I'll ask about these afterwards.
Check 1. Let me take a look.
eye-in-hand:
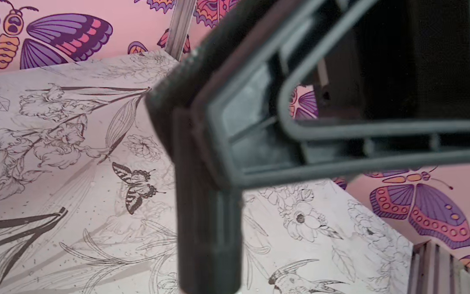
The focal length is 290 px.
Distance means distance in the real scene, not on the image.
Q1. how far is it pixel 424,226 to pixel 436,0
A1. About 26.8 inches.

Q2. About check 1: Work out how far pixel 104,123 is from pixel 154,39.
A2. About 13.4 inches.

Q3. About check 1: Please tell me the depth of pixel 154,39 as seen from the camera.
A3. About 29.0 inches.

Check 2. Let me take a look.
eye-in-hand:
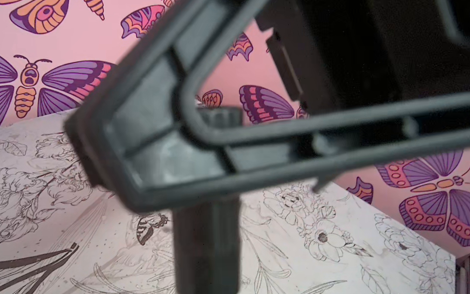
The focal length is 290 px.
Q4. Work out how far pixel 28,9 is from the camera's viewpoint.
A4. About 17.6 inches.

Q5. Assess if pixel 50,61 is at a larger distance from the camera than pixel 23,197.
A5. Yes.

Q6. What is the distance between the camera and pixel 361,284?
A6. About 16.5 inches.

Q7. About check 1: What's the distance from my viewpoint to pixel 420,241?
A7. About 25.1 inches.

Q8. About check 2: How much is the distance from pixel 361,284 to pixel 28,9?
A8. About 25.0 inches.

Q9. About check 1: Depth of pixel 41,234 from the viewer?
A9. About 11.7 inches.

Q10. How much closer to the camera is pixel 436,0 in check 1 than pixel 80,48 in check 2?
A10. 18.5 inches.

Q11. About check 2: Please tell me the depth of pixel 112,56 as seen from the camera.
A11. About 23.9 inches.

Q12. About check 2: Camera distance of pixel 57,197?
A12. About 14.9 inches.

